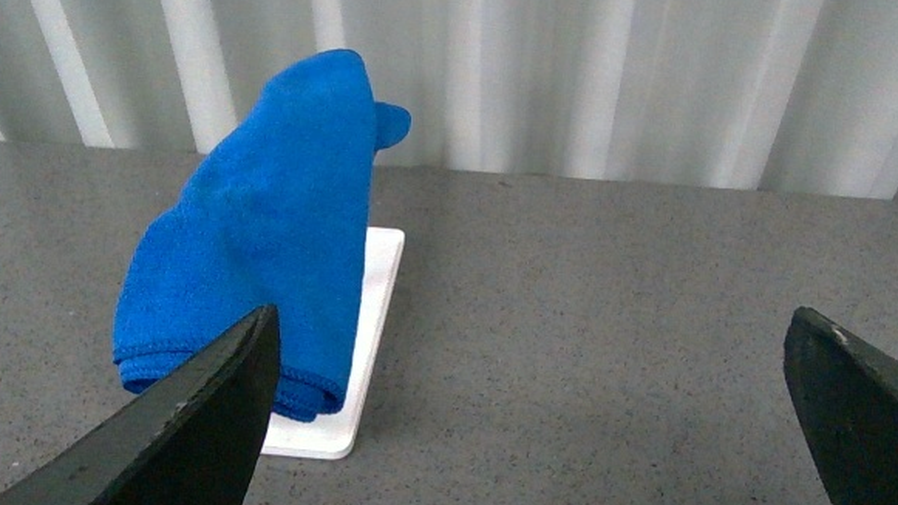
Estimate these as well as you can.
Check whether the towel at pixel (x=261, y=240) sits less than 60 cm away from the jaw tips. Return JSON.
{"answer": true}
